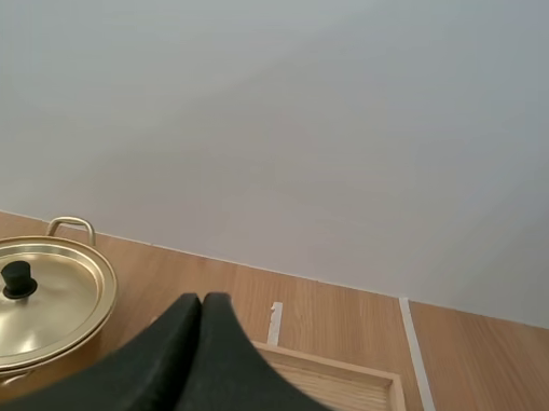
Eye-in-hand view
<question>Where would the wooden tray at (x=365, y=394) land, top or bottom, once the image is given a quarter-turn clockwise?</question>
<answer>bottom</answer>
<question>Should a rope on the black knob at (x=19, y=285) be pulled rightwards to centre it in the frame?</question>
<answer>yes</answer>
